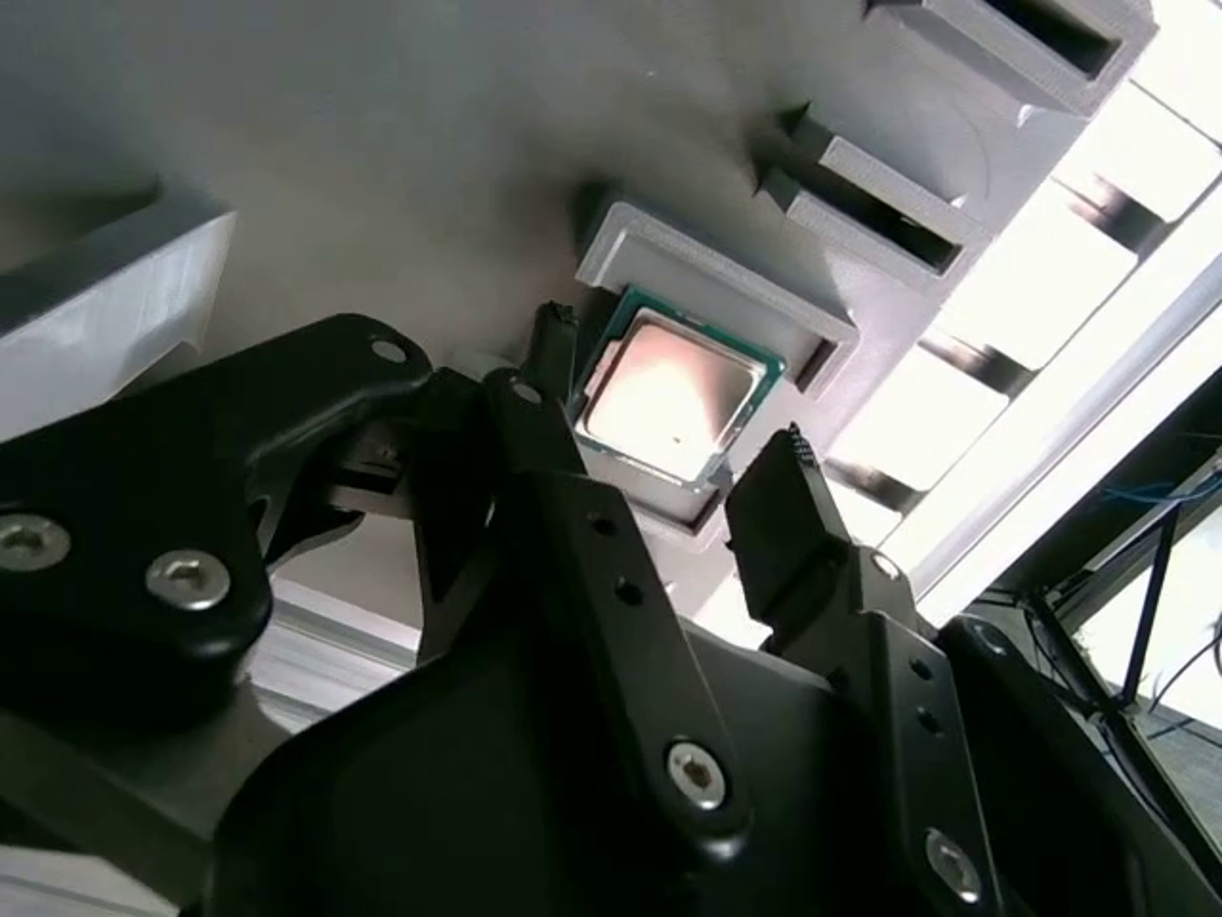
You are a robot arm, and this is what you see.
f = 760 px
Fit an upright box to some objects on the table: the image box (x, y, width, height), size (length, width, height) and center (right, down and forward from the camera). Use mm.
1. gray slotted plastic holder: [764, 113, 229, 187]; [36, 15, 30]; [47, -48, 141] mm

